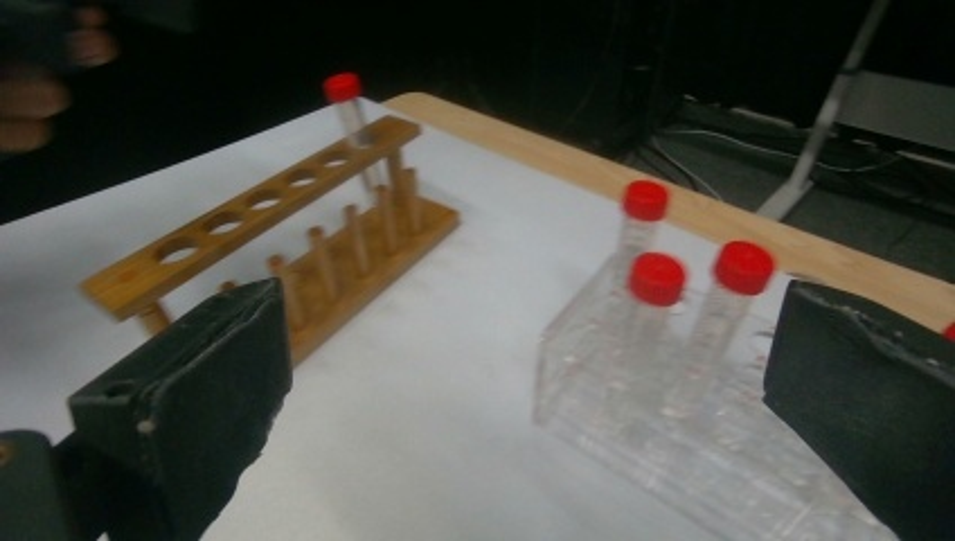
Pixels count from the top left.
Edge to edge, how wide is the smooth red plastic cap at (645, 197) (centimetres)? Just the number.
1.9
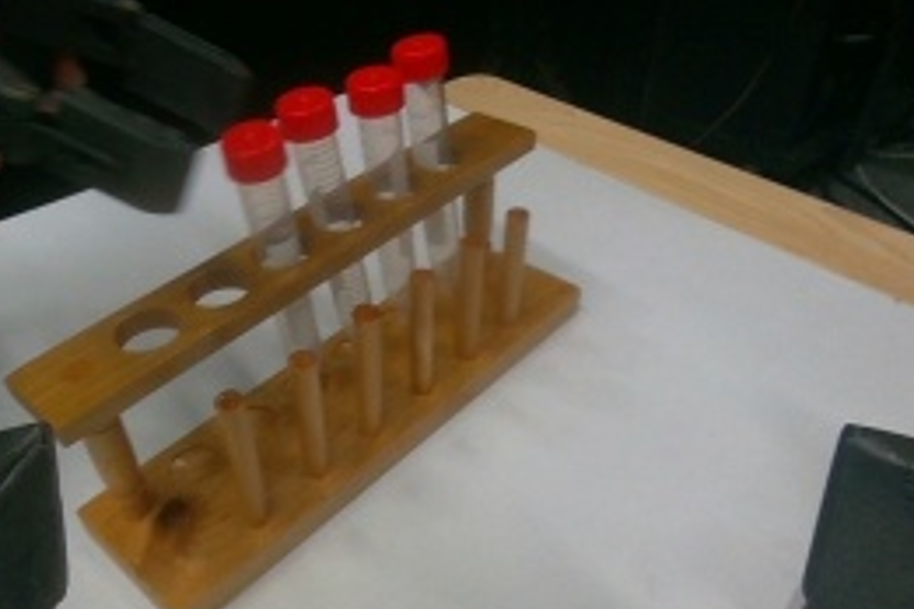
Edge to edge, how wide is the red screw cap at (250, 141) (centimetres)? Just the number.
1.8
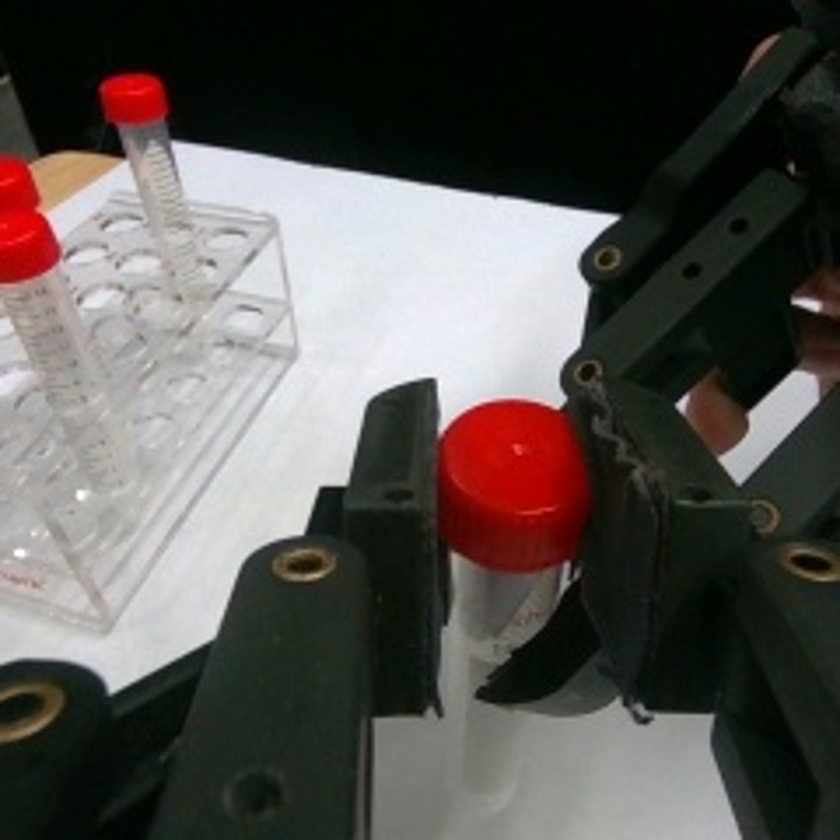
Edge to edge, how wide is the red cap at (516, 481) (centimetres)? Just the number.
1.6
